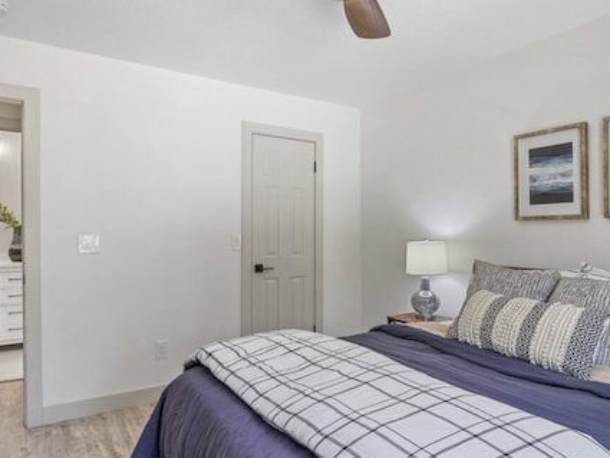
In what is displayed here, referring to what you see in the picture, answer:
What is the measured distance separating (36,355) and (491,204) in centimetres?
310

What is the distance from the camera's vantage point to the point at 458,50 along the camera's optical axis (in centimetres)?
291

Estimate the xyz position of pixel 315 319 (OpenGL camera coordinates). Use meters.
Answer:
(0.10, -0.81, -4.06)

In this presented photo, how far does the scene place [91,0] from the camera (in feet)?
7.97

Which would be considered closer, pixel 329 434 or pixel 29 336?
pixel 329 434

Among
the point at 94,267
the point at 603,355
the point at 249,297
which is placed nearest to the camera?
the point at 603,355

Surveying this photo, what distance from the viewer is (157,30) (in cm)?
275

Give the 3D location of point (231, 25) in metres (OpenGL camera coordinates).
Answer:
(-0.41, 1.16, -2.64)

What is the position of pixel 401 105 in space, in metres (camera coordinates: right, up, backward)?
(0.83, 1.05, -3.82)

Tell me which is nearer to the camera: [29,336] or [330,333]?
[29,336]

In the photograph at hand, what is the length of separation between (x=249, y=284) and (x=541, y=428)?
2.83m

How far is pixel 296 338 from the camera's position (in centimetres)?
210

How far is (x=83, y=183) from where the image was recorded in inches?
123

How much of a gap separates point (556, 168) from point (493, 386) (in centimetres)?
165

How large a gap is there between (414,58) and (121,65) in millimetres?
2004

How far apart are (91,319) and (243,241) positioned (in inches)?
46.9

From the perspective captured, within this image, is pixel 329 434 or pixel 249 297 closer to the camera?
pixel 329 434

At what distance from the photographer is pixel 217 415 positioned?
1531 mm

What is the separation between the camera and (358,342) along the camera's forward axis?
88.1 inches

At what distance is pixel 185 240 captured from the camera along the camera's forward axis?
346cm

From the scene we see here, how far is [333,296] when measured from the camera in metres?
4.15

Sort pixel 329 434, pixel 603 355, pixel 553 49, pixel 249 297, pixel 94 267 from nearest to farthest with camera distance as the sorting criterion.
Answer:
pixel 329 434 → pixel 603 355 → pixel 553 49 → pixel 94 267 → pixel 249 297

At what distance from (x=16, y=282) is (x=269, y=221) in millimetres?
2971
